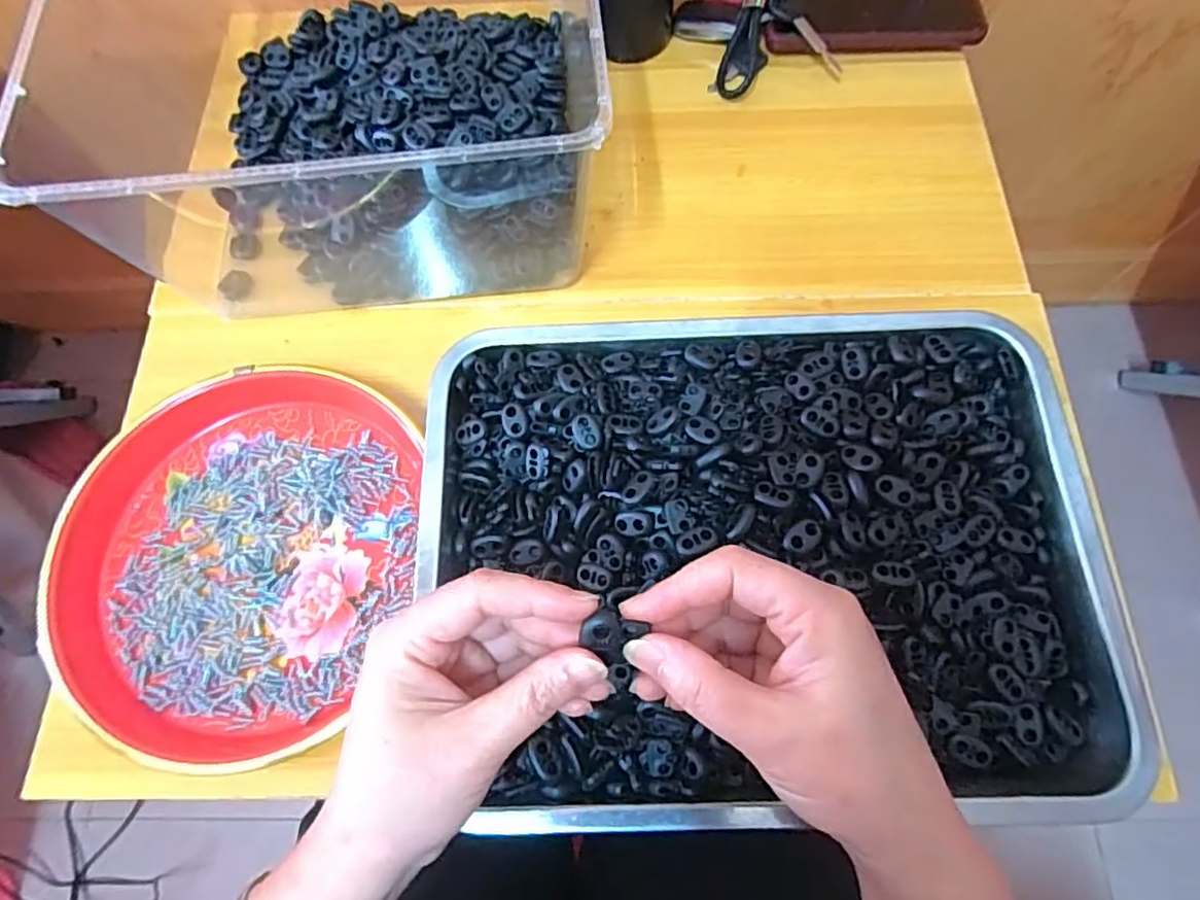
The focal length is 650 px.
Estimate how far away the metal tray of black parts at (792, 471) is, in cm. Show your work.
Edge pixels: (416, 576), (1117, 576)
Actual size ≈ 38.5 cm
Size in pixels = 1117 - 416 = 701 px
Distance = focal length * actual size / size in pixels = 650 * 38.5 / 701 = 35.7 cm
